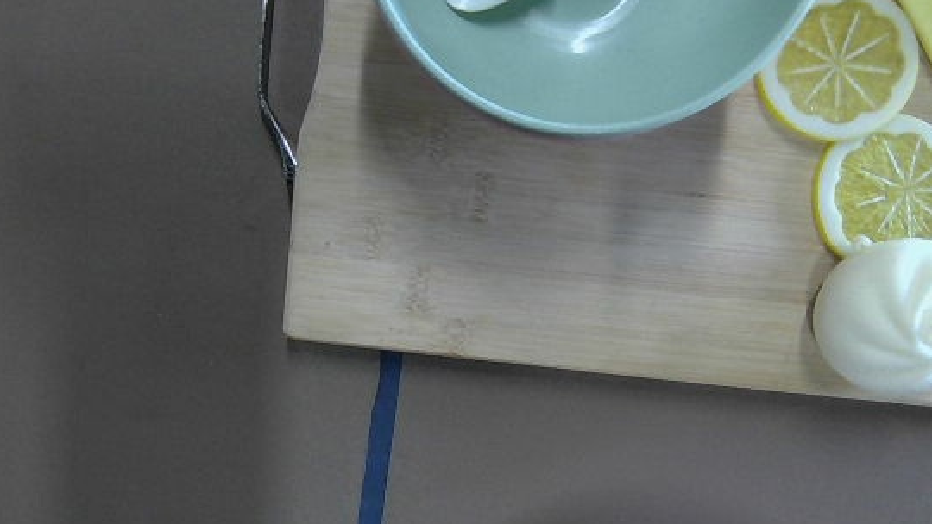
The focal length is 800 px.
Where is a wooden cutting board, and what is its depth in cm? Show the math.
Position in the image: (658, 254)
Opposite edges: (306, 118), (812, 172)
Size in the image = √((812 - 306)² + (172 - 118)²) = 509 px
Real size ≈ 19.6 cm
Distance = focal length · real size / size in the image = 800 · 19.6 / 509 = 30.8 cm
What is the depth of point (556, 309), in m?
0.313
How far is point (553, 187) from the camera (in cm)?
30.7
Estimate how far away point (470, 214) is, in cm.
30.7
